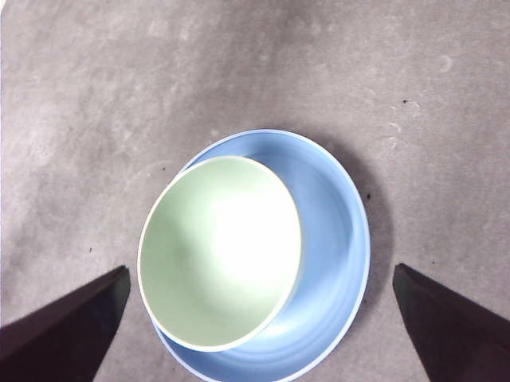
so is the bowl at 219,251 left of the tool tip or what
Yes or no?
yes
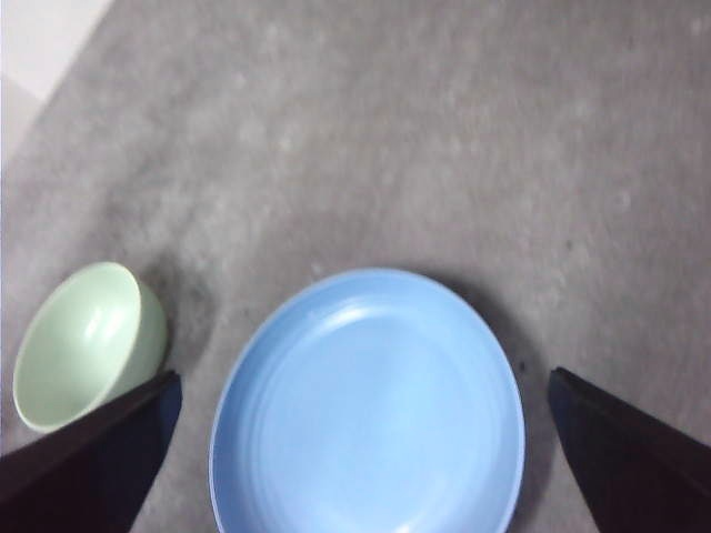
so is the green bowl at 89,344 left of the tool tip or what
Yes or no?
yes
